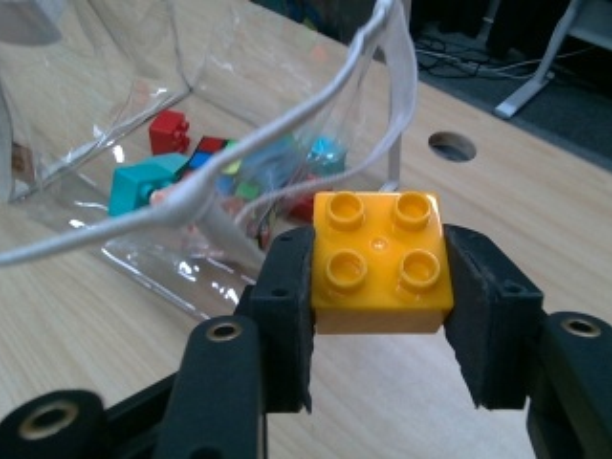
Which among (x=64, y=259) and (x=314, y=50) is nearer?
(x=64, y=259)

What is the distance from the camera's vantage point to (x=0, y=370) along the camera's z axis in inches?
9.99

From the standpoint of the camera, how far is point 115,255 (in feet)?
1.012

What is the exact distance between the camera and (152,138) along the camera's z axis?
35.5 cm

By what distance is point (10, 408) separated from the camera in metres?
0.240

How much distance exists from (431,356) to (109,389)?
0.637 ft

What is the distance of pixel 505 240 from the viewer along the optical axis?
332 millimetres

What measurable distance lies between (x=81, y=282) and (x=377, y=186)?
0.238m

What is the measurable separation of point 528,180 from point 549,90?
1644 millimetres

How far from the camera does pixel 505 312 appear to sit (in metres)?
0.064

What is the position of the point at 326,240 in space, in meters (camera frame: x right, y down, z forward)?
(0.004, 0.002, 0.088)

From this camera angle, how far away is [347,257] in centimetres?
8.0

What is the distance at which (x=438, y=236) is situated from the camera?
8.7 centimetres

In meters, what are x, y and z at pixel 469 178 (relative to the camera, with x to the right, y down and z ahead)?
(0.154, -0.048, 0.379)

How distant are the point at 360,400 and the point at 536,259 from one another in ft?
0.613

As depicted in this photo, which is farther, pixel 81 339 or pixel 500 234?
pixel 500 234

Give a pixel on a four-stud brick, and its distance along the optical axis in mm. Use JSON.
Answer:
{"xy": [379, 261], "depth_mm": 84}

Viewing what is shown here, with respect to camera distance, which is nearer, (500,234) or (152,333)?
(152,333)
